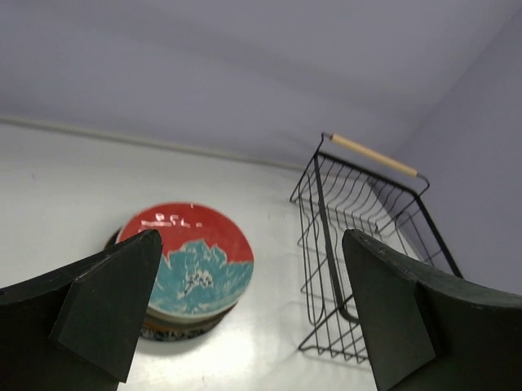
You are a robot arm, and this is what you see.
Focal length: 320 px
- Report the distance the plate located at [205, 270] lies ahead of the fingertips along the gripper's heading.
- about 14.4 centimetres
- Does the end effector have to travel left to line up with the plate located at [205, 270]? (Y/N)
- Y
